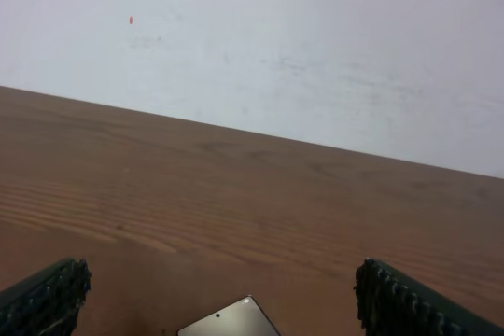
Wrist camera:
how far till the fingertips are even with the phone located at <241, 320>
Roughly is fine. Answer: Approx. 10 cm
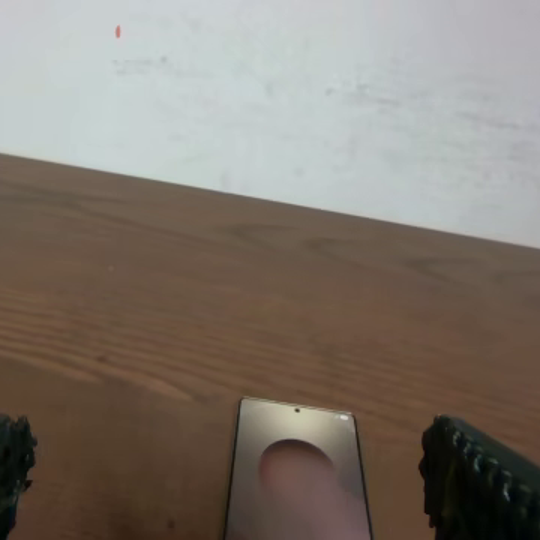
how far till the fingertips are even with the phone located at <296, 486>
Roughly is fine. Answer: Approx. 12 cm
